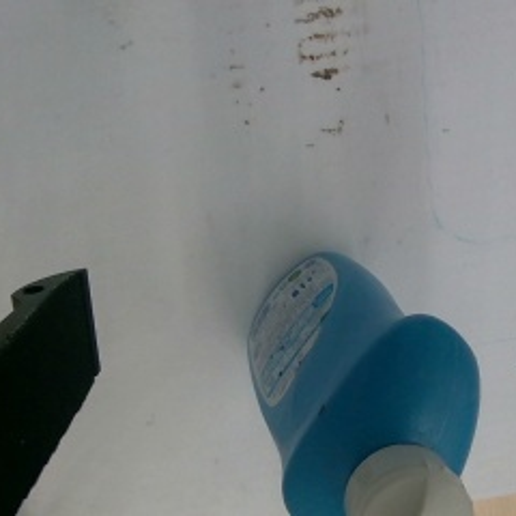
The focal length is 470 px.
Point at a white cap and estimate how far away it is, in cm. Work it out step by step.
Location: (405, 484)
Endpoints: (349, 480), (459, 480)
Apparent size = 459 - 349 = 110 px
True size ≈ 2.9 cm
Distance = focal length * true size / apparent size = 470 * 2.9 / 110 = 12.4 cm
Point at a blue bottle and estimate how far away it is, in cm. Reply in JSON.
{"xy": [366, 373], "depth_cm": 14.8}
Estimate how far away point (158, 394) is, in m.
0.309
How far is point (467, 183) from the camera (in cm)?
30.3
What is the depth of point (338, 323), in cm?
19.3
